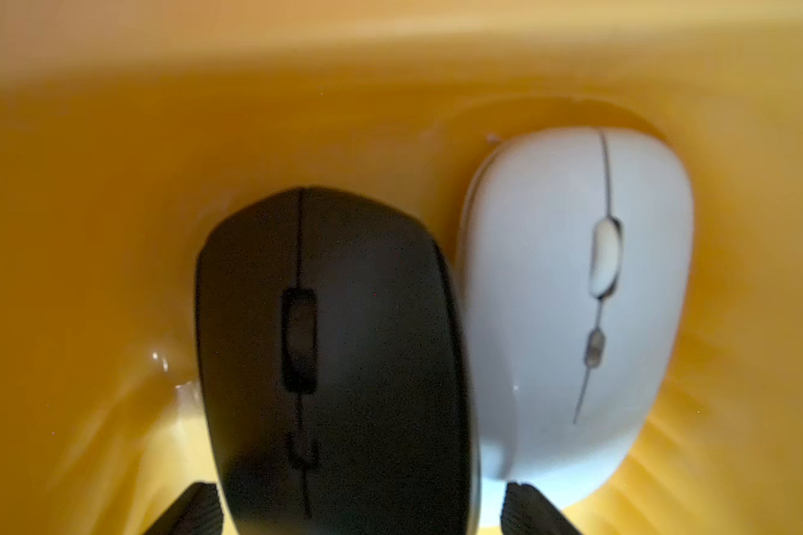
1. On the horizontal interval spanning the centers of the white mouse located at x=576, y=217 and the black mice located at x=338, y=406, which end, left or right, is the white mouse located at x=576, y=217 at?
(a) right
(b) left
(a) right
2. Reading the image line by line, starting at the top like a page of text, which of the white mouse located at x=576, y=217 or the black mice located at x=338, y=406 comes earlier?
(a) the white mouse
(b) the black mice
(a) the white mouse
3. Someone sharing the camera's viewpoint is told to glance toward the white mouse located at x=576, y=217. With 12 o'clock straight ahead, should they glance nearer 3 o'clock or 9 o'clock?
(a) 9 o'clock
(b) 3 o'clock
(b) 3 o'clock
